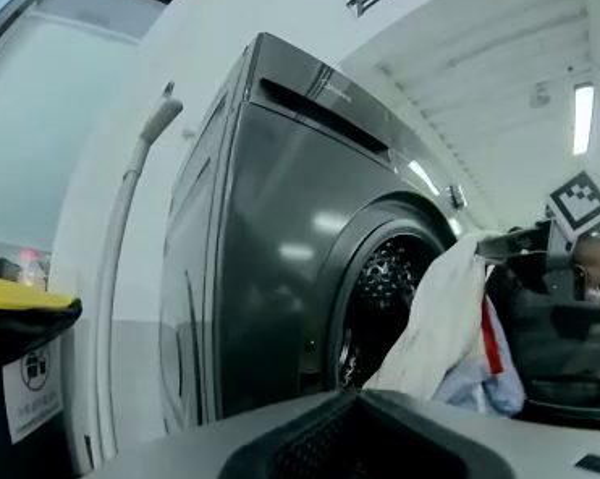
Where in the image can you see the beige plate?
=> This image doesn't seem to have a beige plate in it.
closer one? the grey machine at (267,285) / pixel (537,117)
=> Between the grey machine at (267,285) and pixel (537,117), the one more in the foreground is the grey machine at (267,285).
